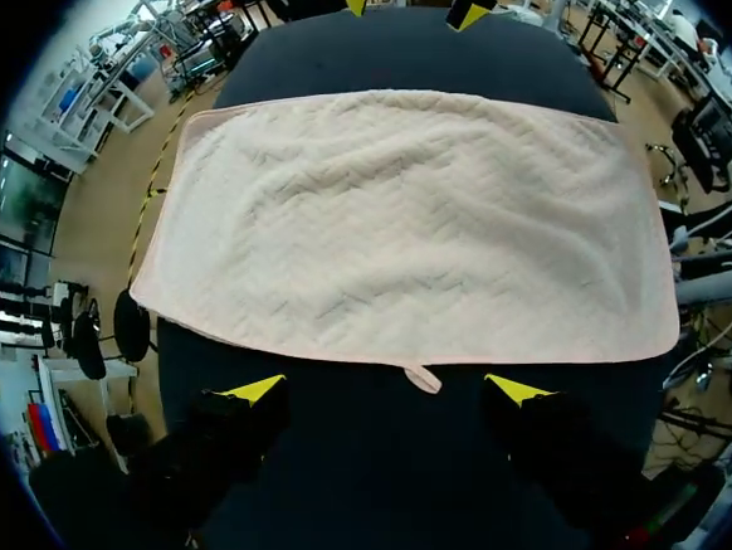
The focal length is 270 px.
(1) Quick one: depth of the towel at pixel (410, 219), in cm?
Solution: About 24.1 cm.
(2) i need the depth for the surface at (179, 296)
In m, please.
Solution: Depth: 0.263 m.
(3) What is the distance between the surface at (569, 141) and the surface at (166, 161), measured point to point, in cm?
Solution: I'd say 202.6 cm.
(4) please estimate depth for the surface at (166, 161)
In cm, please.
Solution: About 130.6 cm from the camera.
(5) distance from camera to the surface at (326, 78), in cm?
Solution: It's 29.9 cm away.
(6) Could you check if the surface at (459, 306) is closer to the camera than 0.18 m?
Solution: No
